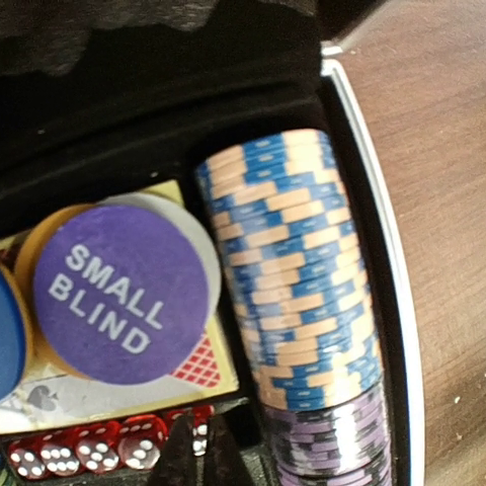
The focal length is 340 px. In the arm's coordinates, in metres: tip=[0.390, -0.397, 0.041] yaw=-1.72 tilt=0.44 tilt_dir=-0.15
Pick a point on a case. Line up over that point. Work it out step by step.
Case: at (154, 98)
Where the gripper would land: (199, 415)
Error right in the picture ~ -0.012 m
Error up in the picture ~ 0.091 m
Picture right, in the arm's axes = (cos(yaw), sin(yaw)) = (cos(-1.72), sin(-1.72)) = (-0.149, -0.989)
Picture up, in the arm's axes = (-sin(yaw), cos(yaw)) = (0.989, -0.149)
Move = error right * picture right + error up * picture up = -0.012 * (-0.149, -0.989) + 0.091 * (0.989, -0.149) = (0.092, -0.002) m
Goal = tip + move = (0.390, -0.397) + (0.092, -0.002) = (0.482, -0.399) m
Length of the move = sqrt(0.092**2 + (-0.002)**2) = 0.092 m
Lined up already (within 0.02 m)? 0.092 >= 0.02, so no
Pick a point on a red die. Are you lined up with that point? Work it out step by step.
Red die: at (96, 440)
Where the gripper would land: (199, 415)
Error right in the picture ~ -0.036 m
Error up in the picture ~ -0.012 m
Picture right, in the arm's axes = (cos(yaw), sin(yaw)) = (cos(-1.72), sin(-1.72)) = (-0.149, -0.989)
Picture up, in the arm's axes = (-sin(yaw), cos(yaw)) = (0.989, -0.149)
Move = error right * picture right + error up * picture up = -0.036 * (-0.149, -0.989) + (-0.012) * (0.989, -0.149) = (-0.007, 0.037) m
Goal = tip + move = (0.390, -0.397) + (-0.007, 0.037) = (0.383, -0.360) m
Length of the move = sqrt((-0.007)**2 + 0.037**2) = 0.038 m
Lined up (within 0.02 m)? 0.038 >= 0.02, so no
